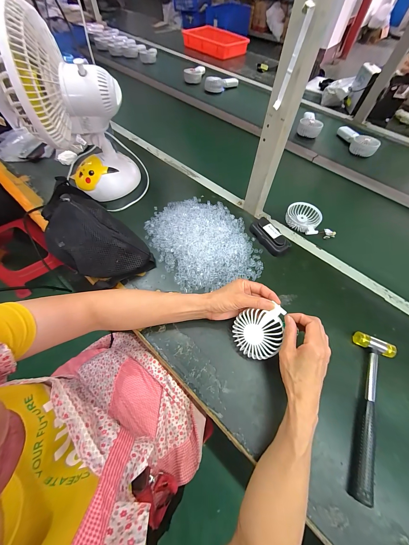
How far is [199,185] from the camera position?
2.048 feet

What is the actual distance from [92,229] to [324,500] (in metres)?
0.597

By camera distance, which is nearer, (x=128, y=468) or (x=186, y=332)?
(x=128, y=468)

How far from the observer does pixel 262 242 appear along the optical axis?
50.1 cm

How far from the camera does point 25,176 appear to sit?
623mm

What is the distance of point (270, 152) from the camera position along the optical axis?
423 millimetres

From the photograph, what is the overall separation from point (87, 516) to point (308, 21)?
609mm

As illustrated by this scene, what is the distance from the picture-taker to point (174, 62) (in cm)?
114.1

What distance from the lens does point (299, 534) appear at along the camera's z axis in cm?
25.5

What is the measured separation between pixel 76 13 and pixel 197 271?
225.2 centimetres

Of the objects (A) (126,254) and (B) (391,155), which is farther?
(B) (391,155)

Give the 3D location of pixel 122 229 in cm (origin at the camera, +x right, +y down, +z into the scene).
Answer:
(-17.3, -9.2, 44.0)

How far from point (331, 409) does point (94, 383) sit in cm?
44.8

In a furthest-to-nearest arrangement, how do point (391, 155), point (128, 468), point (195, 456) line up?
point (391, 155), point (195, 456), point (128, 468)

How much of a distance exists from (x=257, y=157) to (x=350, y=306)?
1.219 feet

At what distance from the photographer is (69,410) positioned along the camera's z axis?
0.825 feet

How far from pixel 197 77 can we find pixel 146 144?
0.606 metres

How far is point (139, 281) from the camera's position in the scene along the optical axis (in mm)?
460

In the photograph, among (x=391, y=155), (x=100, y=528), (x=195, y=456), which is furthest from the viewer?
(x=391, y=155)

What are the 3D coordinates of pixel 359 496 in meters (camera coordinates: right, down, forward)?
(0.214, 0.309, 0.287)

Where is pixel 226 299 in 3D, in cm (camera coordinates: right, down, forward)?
(3.8, 4.7, 35.5)

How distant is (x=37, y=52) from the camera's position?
34.7 centimetres

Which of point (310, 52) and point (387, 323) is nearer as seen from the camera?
point (310, 52)
